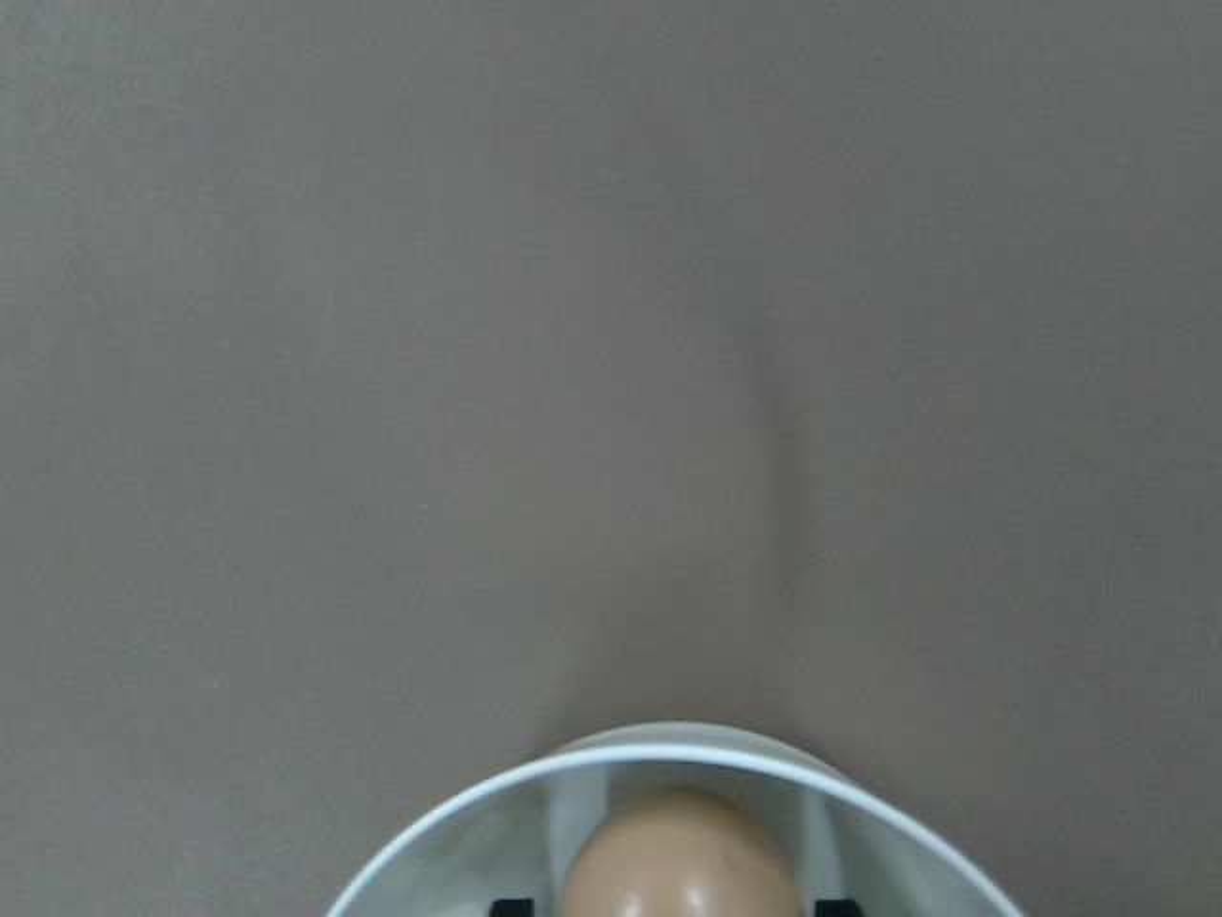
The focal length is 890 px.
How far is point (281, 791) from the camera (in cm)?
17.8
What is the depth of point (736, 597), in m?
0.165
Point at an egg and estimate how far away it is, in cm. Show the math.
Position in the image: (682, 860)
Endpoints: (581, 853), (778, 853)
Size in the image = 778 - 581 = 197 px
Actual size ≈ 3.4 cm
Depth = focal length · actual size / size in the image = 890 · 3.4 / 197 = 15.4 cm
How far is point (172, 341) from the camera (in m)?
0.177
